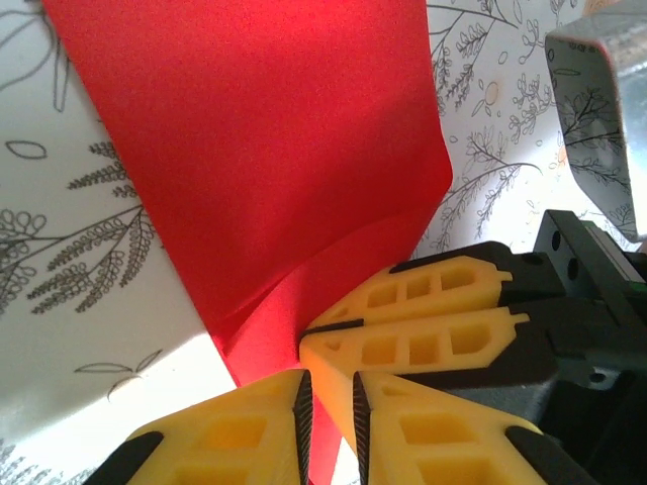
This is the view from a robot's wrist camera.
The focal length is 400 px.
Depth of point column 64, row 330 minus depth of point column 414, row 468? Reply in plain English. It's 0.027 m farther away.
Depth of point column 379, row 168 minus depth of point column 260, row 201? Reply in plain English. It's 0.024 m farther away.
Next, the distance between point column 64, row 330 and point column 260, row 201. Reply in plain English. That's roughly 0.051 m.
